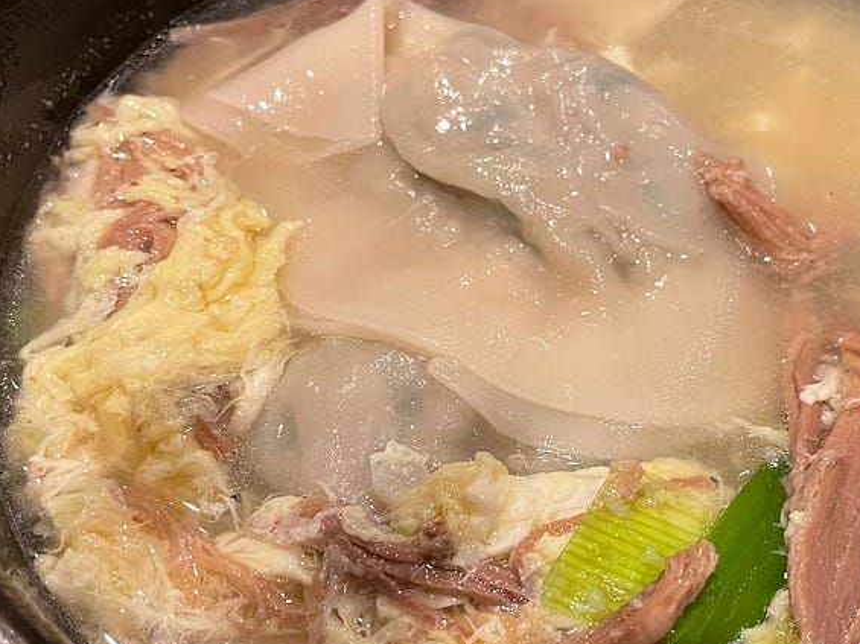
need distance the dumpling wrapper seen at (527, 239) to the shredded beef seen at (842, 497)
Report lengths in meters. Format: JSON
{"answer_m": 0.057}
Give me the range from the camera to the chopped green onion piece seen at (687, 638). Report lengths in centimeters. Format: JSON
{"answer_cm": 18.7}
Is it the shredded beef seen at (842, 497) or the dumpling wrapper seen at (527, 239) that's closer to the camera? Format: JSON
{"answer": "shredded beef"}
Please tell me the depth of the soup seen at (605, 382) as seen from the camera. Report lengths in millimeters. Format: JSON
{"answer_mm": 215}
